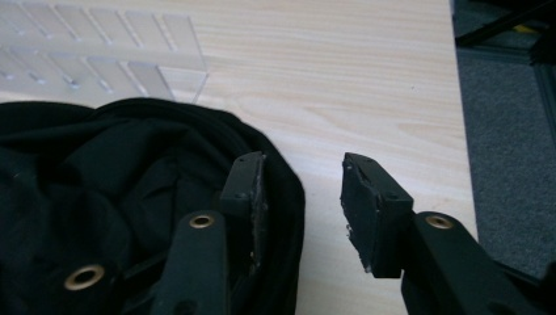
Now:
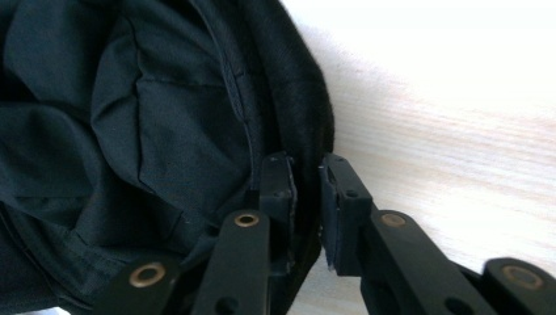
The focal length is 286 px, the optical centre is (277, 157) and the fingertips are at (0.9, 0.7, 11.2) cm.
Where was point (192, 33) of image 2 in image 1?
[221, 160]
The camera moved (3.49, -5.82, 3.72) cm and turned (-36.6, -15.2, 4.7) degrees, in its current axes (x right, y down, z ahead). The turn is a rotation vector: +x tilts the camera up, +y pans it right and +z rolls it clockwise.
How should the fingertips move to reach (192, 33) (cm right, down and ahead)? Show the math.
Match in image 1: (221, 160)
Lens distortion: small
With the camera's turn undone = (221, 160) rotated by (36.6, 15.2, -4.7) degrees = (288, -47)
Parallax in x = 288 − 192 = 96 px
Pixels from centre = 288 − 277 = 11 px
Depth = (focal length × move right − pixels from centre × move ahead) ÷ parallax = (286 × 3.49 − 11 × 3.72) ÷ 96 = (998.14 − 40.92) ÷ 96 = 957.22 ÷ 96 = 10.0 cm
Right of the camera = (x − centre x) × depth ÷ focal length = (192 − 277) × 10.0 ÷ 286 = -3.0 cm
Down from the camera = (y − centre y) × depth ÷ focal length = (33 − 157) × 10.0 ÷ 286 = -4.3 cm
From the fingertips = (right, down, depth) − fingertips = (-3.0, -4.3, 10.0) − (0.9, 0.7, 11.2) = (-3.9, -5.0, -1.2) cm
Would closing now pinch that exact spot? no
